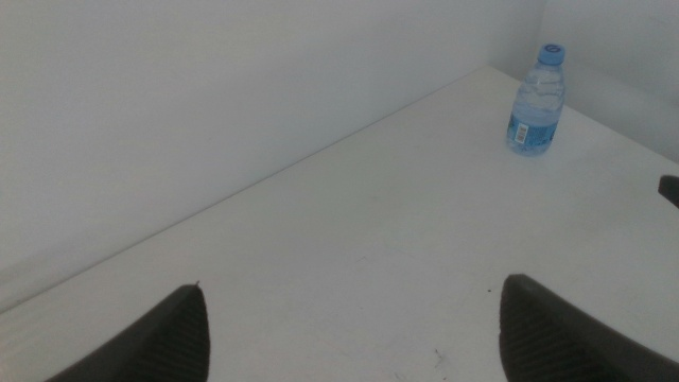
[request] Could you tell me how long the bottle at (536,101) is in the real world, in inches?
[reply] At its longest, the bottle at (536,101) measures roughly 6.2 inches.
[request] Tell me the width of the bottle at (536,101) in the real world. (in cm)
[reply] The breadth of the bottle at (536,101) is about 6.3 centimetres.
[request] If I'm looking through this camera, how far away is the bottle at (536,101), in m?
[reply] The distance from the camera to the bottle at (536,101) is 0.640 metres.
